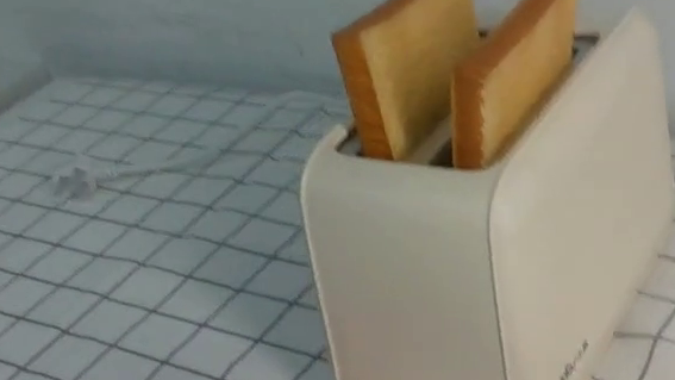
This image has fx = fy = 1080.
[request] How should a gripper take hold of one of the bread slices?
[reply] Grip the part that sticks out gently and lift it straight out along the slot.
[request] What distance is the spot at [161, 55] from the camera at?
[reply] 116 cm
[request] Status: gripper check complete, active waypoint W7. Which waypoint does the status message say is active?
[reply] Waypoint W7
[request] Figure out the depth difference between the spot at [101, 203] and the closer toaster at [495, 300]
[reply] 48 cm
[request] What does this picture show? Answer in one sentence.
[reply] It shows two slices of bread standing in a cream-colored toaster on a white checked cloth.
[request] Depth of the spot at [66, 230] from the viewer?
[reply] 94 cm
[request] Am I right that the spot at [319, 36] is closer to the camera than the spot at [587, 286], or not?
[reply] nope
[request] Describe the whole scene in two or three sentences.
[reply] A cream-colored toaster stands on a white cloth with a dark grid pattern, with two pieces of bread sticking out of its top. A pale cord with a plug lies on the cloth to the left. A plain, light-colored surface is visible behind them.
